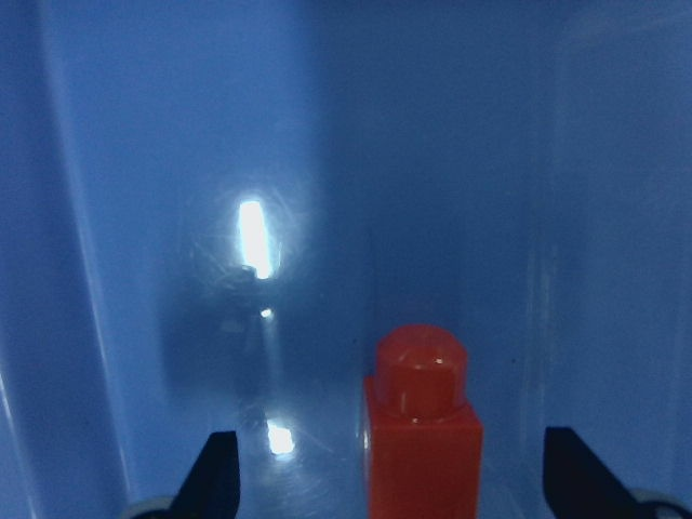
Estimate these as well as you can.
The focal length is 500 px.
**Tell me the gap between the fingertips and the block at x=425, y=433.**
The gap is 2.5 centimeters.

